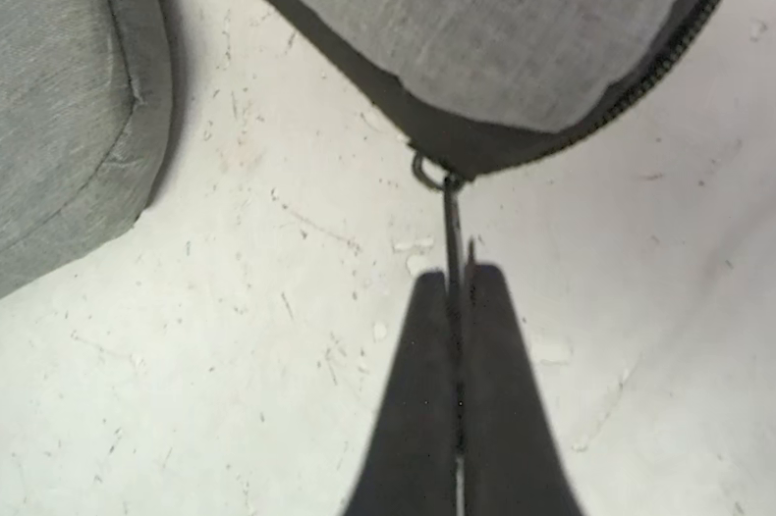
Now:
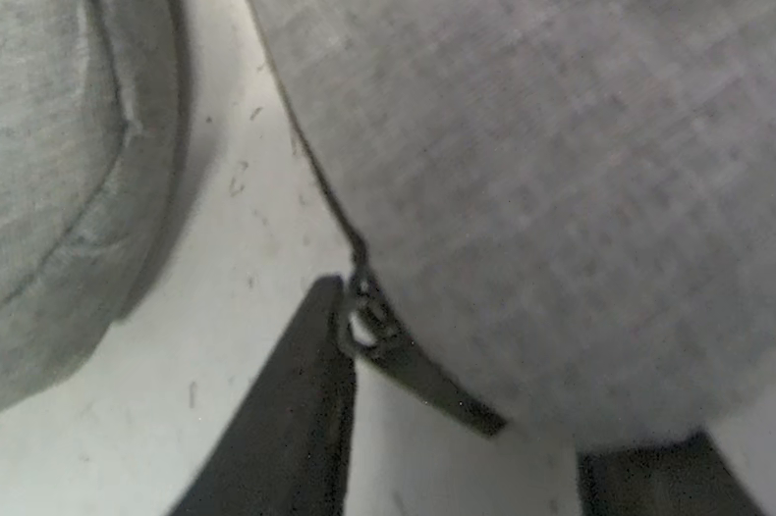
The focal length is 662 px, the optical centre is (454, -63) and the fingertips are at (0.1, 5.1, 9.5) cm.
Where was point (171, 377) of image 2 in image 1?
[177, 239]
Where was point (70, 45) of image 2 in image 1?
[104, 58]
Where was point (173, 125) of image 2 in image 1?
[162, 98]
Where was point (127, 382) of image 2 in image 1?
[156, 242]
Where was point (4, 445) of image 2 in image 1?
[100, 278]
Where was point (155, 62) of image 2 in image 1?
[153, 64]
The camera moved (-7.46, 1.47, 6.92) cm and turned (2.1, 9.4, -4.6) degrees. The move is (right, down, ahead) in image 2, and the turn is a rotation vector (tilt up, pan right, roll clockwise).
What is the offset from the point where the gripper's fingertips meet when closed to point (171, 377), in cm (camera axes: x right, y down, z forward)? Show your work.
Same point in image 1: (177, 239)
Lens distortion: small
Corrected for the turn = (177, 239) rotated by (-2.1, -9.4, 4.6) degrees = (4, 268)
Parallax in x = 4 − 171 = -167 px
Pixels from centre = 4 − 454 = -450 px
Depth = (focal length × move right − pixels from centre × move ahead) ÷ parallax = (662 × (-7.46) − (-450) × 6.92) ÷ (-167) = (-4938.52 − (-3114)) ÷ (-167) = -1824.52 ÷ (-167) = 10.9 cm
Right of the camera ≈ -4.7 cm
Down from the camera ≈ 6.7 cm
From the fingertips = (right, down, depth) − fingertips = (-4.7, 6.7, 10.9) − (0.1, 5.1, 9.5) = (-4.8, 1.6, 1.4) cm
Between the fingers? no
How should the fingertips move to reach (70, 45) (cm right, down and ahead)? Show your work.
Same point in image 1: (104, 58)
Lens distortion: small
Corrected for the turn = (104, 58) rotated by (-2.1, -9.4, 4.6) degrees = (-64, 62)
Parallax in x = -64 − 70 = -134 px
Pixels from centre = -64 − 454 = -518 px
Depth = (focal length × move right − pixels from centre × move ahead) ÷ parallax = (662 × (-7.46) − (-518) × 6.92) ÷ (-134) = (-4938.52 − (-3584.56)) ÷ (-134) = -1353.96 ÷ (-134) = 10.1 cm
Right of the camera ≈ -5.9 cm
Down from the camera ≈ 1.5 cm
From the fingertips = (right, down, depth) − fingertips = (-5.9, 1.5, 10.1) − (0.1, 5.1, 9.5) = (-6.0, -3.6, 0.6) cm
Between the fingers? no
